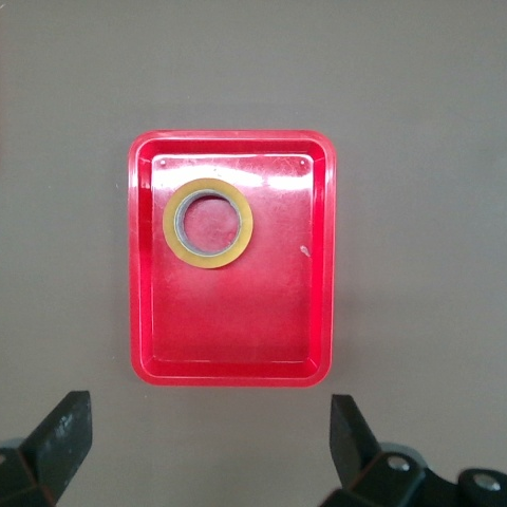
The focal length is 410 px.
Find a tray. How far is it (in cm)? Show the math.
Pixel: (246, 321)
Edges: (231, 131), (231, 385)
Apparent size = 385 - 131 = 254 px
Real size ≈ 32.9 cm
Depth = focal length × real size / apparent size = 410 × 32.9 / 254 = 53.1 cm
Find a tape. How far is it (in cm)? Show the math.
Pixel: (204, 187)
Edges: (163, 223), (252, 223)
Apparent size = 252 - 163 = 89 px
Real size ≈ 11.1 cm
Depth = focal length × real size / apparent size = 410 × 11.1 / 89 = 51.1 cm
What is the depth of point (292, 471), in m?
0.576
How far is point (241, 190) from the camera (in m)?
0.547
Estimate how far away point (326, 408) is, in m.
0.569
